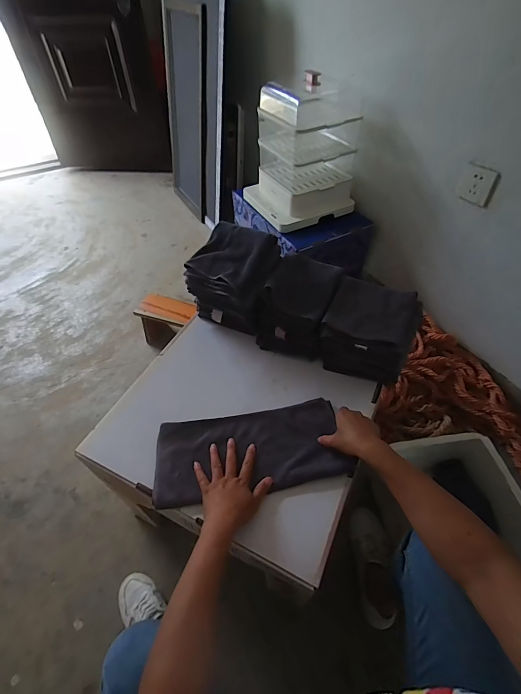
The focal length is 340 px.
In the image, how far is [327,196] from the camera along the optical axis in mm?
1245

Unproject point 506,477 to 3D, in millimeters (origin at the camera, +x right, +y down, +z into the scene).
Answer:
(590, 314, 823)

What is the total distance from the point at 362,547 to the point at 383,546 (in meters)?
0.056

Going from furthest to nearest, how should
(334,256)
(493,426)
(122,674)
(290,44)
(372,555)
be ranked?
(290,44), (334,256), (493,426), (372,555), (122,674)

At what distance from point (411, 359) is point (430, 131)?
2.465ft

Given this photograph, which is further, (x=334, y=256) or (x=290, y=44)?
(x=290, y=44)

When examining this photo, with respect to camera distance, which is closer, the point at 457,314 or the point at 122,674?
the point at 122,674

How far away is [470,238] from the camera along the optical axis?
111.0 cm

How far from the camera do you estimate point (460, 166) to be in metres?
1.013

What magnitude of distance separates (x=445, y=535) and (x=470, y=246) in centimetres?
102.2

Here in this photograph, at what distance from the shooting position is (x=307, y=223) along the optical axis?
1252 mm

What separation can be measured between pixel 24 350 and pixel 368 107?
1.574 meters

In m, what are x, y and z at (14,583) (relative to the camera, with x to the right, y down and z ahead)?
(-0.612, 0.590, 0.855)

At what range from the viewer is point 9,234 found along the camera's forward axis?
2.053m

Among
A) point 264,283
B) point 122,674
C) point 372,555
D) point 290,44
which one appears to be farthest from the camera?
point 290,44

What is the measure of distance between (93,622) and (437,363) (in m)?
1.159

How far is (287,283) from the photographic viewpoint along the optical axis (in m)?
0.755

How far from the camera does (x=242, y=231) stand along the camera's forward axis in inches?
30.68

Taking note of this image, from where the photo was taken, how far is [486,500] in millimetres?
889

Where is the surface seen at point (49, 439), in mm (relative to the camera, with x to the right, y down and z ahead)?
(-692, 305, 1126)

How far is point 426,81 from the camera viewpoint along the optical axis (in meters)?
1.081

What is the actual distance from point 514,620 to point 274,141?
4.452 ft

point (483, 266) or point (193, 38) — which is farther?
point (193, 38)
